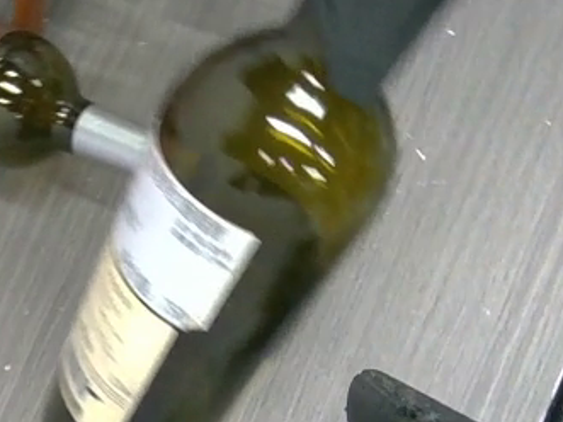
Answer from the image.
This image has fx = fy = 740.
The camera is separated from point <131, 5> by 49.3cm.
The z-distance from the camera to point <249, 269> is 21.4cm.
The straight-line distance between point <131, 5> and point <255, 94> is 32.4cm.
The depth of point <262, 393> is 41.7cm.
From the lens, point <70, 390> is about 27.4cm away.
